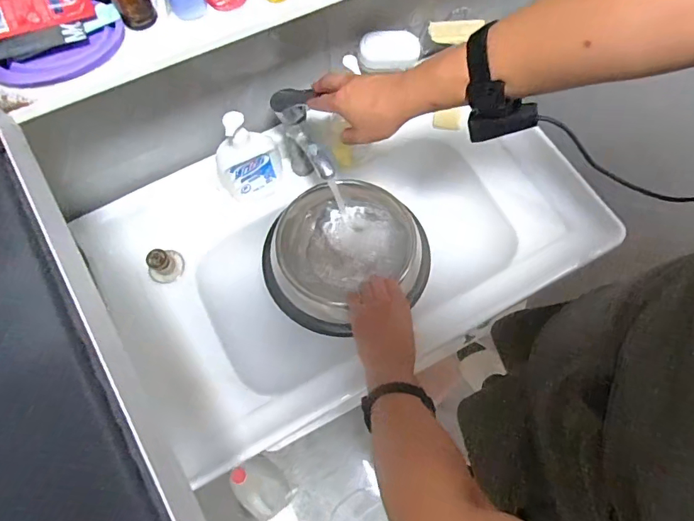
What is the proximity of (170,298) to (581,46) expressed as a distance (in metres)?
0.673

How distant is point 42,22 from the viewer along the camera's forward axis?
44.5cm

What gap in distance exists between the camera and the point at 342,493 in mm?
1263

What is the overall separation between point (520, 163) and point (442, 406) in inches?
34.29

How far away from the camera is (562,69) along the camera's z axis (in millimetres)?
363

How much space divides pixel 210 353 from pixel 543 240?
598 mm

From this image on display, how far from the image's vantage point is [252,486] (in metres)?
1.086

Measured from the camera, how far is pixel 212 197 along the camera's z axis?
80.4 centimetres

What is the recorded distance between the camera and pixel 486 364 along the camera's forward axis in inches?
54.93

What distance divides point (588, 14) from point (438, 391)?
4.010 feet

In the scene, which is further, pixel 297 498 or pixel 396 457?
pixel 297 498

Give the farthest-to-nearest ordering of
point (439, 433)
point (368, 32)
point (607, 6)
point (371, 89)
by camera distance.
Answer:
point (368, 32), point (371, 89), point (439, 433), point (607, 6)

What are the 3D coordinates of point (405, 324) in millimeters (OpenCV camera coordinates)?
(77, 85, 589)

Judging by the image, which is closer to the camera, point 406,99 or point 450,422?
point 406,99

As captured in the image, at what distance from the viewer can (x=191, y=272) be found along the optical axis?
78.1cm

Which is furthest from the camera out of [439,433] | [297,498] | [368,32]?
[297,498]

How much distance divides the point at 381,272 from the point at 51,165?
516mm

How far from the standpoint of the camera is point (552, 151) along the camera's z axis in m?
0.762

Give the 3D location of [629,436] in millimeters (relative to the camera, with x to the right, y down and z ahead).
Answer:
(200, 125, 313)

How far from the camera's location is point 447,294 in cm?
74.8

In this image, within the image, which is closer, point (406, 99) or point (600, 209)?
point (406, 99)

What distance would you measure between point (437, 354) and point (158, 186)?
0.840 meters

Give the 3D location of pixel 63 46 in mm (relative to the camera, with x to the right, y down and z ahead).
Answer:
(-290, -218, 451)
